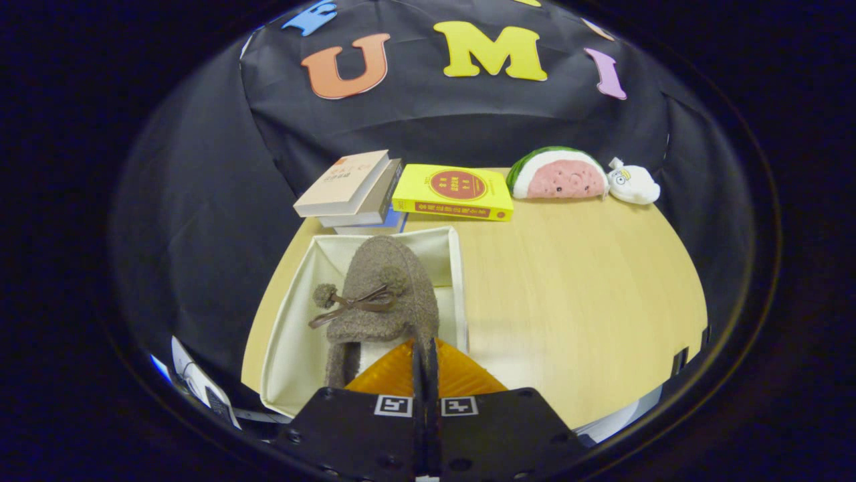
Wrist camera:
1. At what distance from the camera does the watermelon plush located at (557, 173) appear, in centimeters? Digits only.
43
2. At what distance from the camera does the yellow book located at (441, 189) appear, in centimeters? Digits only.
47
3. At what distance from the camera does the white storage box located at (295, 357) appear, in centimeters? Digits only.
17
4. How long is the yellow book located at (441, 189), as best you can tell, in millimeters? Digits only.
261
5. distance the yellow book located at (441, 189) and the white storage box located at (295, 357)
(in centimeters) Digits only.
45
